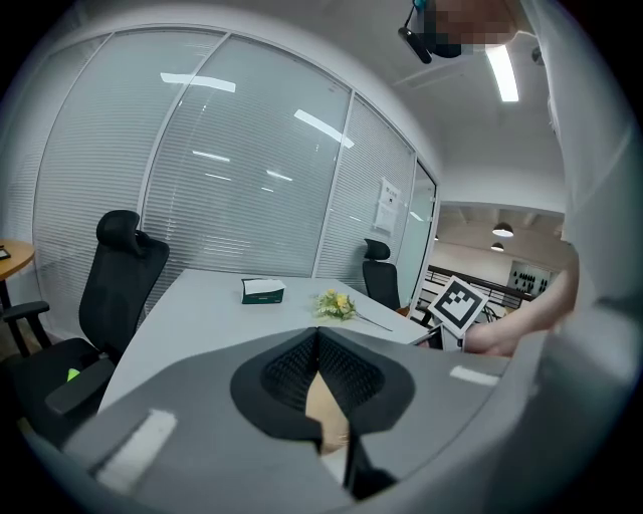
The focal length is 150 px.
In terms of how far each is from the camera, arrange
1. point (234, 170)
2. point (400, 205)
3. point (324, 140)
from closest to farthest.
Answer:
point (234, 170) < point (324, 140) < point (400, 205)

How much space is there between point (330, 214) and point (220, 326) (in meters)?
0.933

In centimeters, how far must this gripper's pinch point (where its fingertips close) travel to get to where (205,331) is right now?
39.6

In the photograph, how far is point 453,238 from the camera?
373.1 cm

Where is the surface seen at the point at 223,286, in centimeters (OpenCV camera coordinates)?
(-42.2, 14.3, 59.7)

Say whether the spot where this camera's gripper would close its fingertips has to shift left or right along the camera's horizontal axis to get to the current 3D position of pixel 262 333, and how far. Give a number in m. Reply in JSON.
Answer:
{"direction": "left", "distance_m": 0.167}

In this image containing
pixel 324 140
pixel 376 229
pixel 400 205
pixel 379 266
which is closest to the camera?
pixel 324 140

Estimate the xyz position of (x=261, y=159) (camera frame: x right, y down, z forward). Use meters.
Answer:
(-0.327, -0.544, 0.748)

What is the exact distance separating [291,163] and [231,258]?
2.210 ft

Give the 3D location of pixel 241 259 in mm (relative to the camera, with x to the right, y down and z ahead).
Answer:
(-446, 29, 814)

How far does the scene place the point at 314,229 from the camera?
3.363ft

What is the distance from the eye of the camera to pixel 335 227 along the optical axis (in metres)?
1.110

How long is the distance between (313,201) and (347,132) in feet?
2.173

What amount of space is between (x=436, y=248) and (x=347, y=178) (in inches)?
187.00

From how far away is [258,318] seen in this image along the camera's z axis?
449mm

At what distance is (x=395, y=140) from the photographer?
4.300 feet

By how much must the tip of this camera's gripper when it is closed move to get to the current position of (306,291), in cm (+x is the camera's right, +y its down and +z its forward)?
(-7.3, 14.5, 67.7)

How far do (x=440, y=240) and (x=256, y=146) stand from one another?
538.0 centimetres

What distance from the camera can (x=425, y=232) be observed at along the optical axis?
6.999ft

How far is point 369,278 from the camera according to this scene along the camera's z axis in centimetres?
106.1

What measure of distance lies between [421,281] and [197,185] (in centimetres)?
297.5

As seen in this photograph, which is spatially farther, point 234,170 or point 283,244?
point 283,244

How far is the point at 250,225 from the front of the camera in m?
0.802

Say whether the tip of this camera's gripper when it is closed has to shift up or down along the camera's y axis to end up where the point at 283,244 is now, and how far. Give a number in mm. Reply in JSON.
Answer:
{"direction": "up", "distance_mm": 116}

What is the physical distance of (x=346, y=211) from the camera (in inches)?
44.66

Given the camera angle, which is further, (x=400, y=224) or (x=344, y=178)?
(x=400, y=224)

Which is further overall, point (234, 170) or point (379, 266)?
point (379, 266)
